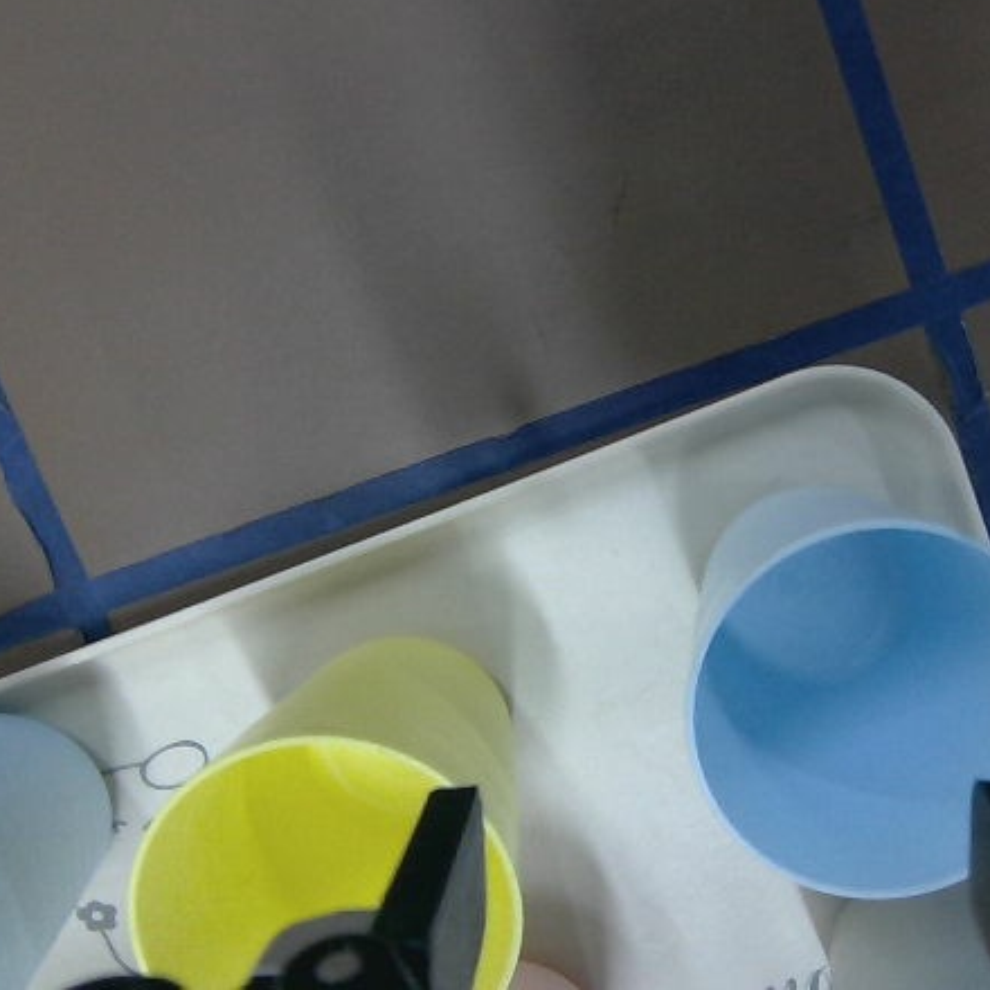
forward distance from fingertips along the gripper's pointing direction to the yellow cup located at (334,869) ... 8 cm
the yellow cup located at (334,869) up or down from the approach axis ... down
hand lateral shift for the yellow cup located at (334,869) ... 9 cm left
